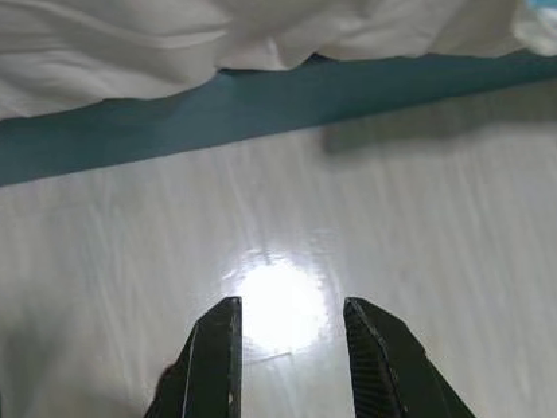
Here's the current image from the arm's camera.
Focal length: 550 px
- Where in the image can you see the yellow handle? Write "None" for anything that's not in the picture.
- None
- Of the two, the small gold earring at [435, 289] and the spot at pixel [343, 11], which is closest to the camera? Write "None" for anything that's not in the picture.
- None
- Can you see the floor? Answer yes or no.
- Yes.
